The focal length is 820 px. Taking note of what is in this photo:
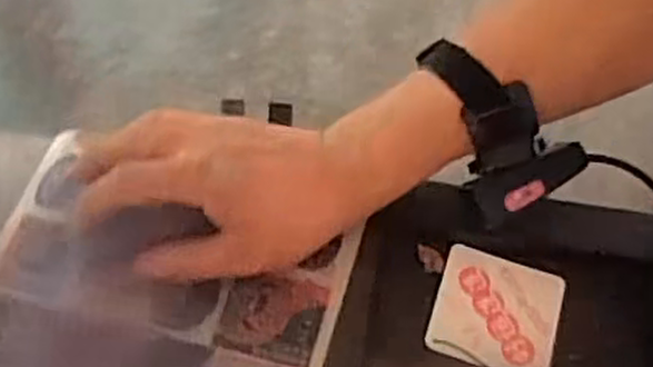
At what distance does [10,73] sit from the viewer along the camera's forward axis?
1.947m

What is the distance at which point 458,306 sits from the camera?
0.472 m

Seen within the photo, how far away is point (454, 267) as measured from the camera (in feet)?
1.589

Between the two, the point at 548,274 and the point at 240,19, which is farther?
the point at 240,19

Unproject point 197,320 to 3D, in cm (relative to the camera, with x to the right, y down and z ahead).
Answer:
(-7.1, 7.6, 45.1)

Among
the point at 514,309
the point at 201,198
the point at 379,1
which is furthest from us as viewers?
the point at 379,1

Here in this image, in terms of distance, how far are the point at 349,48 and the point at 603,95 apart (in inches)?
51.24

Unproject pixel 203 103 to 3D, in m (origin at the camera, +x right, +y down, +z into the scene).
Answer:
(-0.269, -0.173, 1.773)

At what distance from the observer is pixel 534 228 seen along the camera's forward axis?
48.4 cm

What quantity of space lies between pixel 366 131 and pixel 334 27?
1.399 meters

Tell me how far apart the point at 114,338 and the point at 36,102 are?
1602 millimetres

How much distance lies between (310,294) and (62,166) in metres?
0.178

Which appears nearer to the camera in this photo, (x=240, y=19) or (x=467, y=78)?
(x=467, y=78)

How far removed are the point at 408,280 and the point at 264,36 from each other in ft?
4.626

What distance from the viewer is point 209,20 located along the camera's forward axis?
6.011ft

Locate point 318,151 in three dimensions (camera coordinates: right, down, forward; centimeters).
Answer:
(-0.4, -1.7, 44.6)

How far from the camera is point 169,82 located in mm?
1762

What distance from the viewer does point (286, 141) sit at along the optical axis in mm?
445

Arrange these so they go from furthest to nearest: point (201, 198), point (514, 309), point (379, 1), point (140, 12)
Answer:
1. point (140, 12)
2. point (379, 1)
3. point (514, 309)
4. point (201, 198)

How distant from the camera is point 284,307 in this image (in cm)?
45.2

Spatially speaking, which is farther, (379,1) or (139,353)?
(379,1)

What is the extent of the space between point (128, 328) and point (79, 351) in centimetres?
2.9

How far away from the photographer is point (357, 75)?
1.689m
